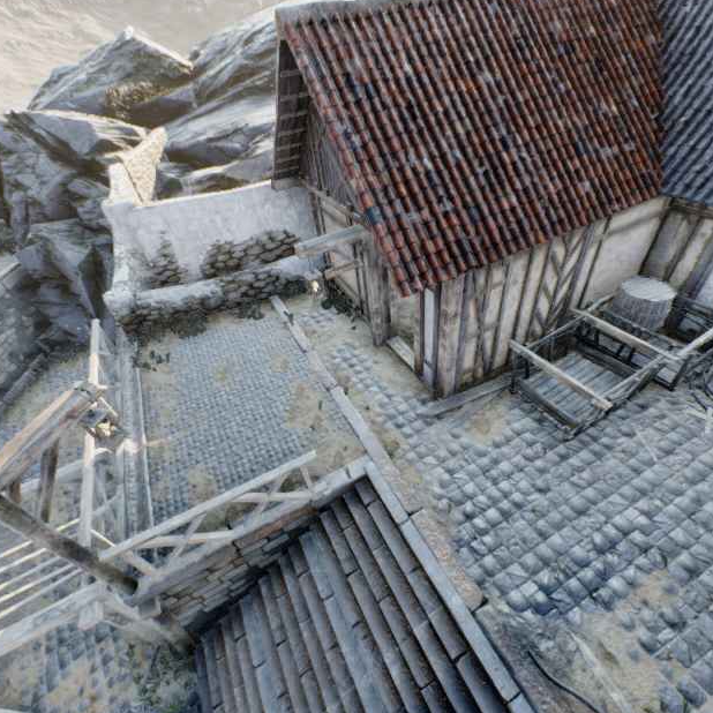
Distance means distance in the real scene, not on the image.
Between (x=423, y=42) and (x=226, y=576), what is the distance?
30.7 ft

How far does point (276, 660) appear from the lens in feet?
20.7

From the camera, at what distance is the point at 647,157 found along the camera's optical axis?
656 centimetres

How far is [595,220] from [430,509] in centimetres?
555

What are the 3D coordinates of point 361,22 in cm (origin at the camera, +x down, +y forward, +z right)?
(-494, 543, 8)

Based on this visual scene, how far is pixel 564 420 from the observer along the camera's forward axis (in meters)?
6.49

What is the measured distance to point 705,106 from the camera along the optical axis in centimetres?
631

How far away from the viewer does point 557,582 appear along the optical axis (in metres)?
4.98

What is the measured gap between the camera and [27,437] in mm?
3879

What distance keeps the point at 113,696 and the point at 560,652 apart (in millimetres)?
8251

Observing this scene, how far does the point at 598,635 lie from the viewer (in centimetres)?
453

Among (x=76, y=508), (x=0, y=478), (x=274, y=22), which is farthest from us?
(x=274, y=22)

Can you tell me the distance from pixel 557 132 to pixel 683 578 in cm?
678

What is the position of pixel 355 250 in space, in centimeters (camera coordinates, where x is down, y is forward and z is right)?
(-241, 840, -1)

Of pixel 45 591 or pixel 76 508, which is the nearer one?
pixel 45 591

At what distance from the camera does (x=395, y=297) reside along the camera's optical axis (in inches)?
318

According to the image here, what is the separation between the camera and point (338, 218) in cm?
852

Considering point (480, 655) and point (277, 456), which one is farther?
point (277, 456)

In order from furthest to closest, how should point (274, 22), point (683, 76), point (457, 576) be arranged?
point (274, 22), point (683, 76), point (457, 576)

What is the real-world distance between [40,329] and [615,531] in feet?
66.2

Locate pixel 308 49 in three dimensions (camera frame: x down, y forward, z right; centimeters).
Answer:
(-433, 517, -67)

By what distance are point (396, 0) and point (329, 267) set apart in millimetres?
5885

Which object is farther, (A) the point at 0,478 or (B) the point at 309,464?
(B) the point at 309,464
